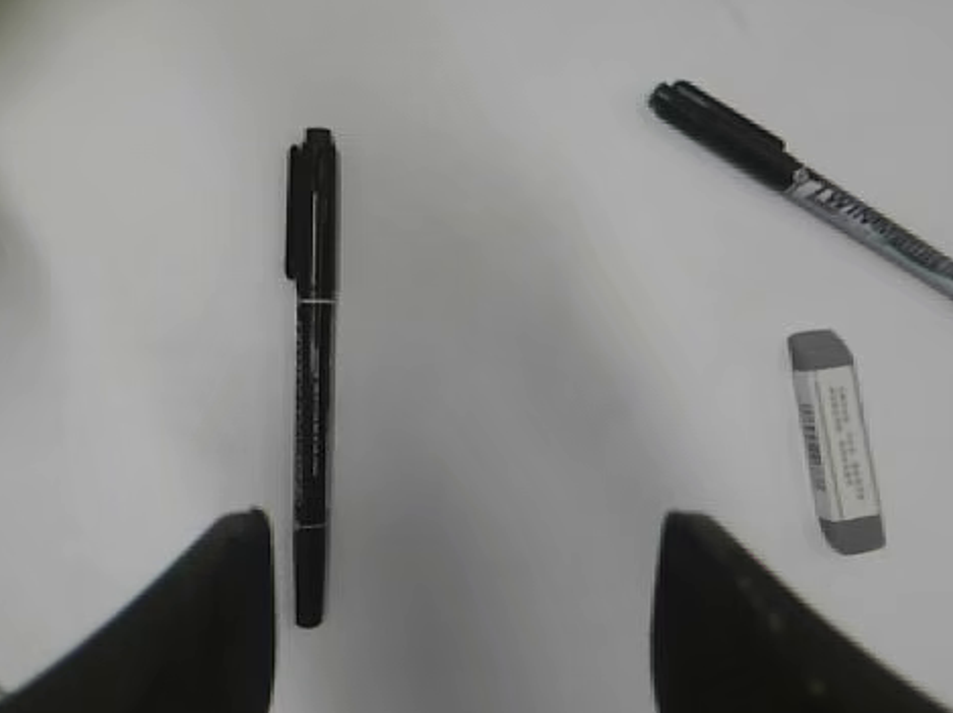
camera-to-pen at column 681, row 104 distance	292 millimetres
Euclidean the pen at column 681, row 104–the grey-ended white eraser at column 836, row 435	106 millimetres
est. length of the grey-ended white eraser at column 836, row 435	65 millimetres
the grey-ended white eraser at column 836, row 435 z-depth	291 millimetres
